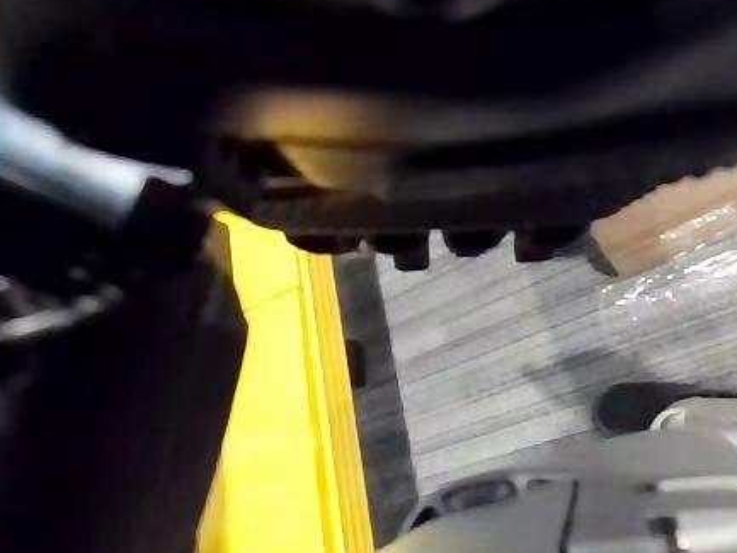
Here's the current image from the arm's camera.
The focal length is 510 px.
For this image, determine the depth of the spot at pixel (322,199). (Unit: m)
That's 0.076 m.
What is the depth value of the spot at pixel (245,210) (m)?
Approximately 0.074 m.
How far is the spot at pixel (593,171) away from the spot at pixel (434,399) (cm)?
It's about 64.0 cm.
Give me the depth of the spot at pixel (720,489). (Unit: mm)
It's roughly 64 mm from the lens.
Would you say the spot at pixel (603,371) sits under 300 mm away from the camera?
No
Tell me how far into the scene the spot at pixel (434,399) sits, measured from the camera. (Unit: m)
Close to 0.678 m.
